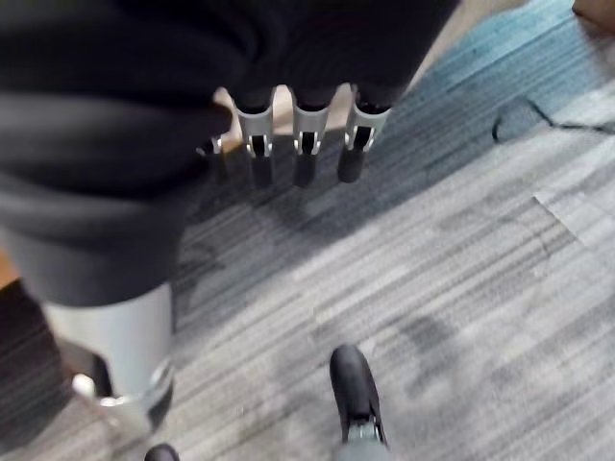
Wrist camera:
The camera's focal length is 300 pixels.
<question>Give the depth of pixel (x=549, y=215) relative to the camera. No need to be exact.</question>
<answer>62 cm</answer>
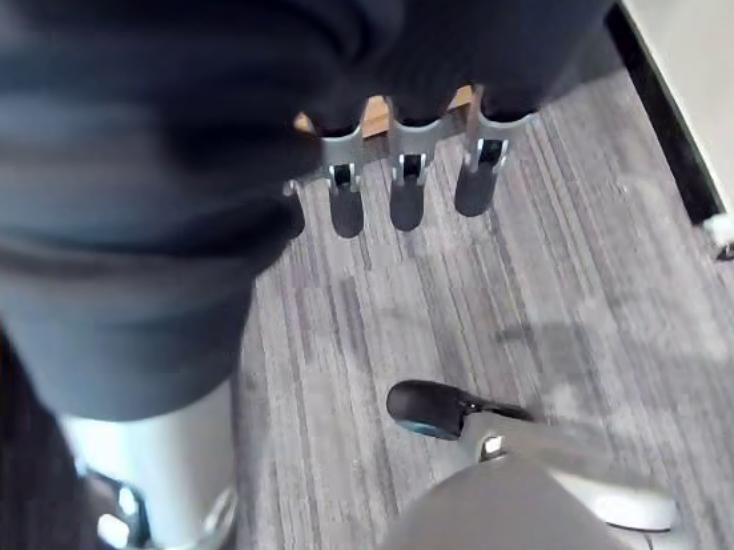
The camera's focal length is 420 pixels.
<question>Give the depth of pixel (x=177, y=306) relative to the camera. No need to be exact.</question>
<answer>8 cm</answer>
